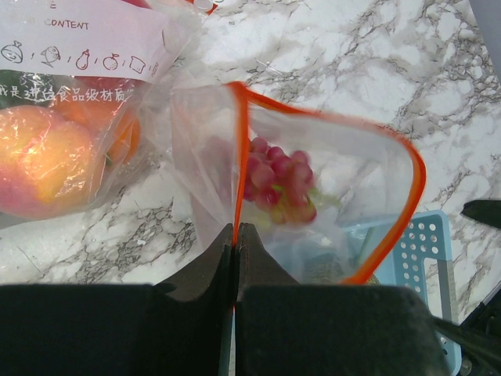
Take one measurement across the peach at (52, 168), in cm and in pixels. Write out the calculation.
Real size ≈ 7.5 cm
Opposite edges: (52, 110), (52, 216)
Apparent size = 216 - 110 = 106 px
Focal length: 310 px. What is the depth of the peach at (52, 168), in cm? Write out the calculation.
Distance = focal length × real size / apparent size = 310 × 7.5 / 106 = 21.9 cm
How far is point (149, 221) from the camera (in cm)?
33.2
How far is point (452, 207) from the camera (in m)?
0.498
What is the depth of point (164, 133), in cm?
33.8
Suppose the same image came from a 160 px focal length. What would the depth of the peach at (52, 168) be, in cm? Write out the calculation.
Distance = focal length × real size / apparent size = 160 × 7.5 / 106 = 11.3 cm
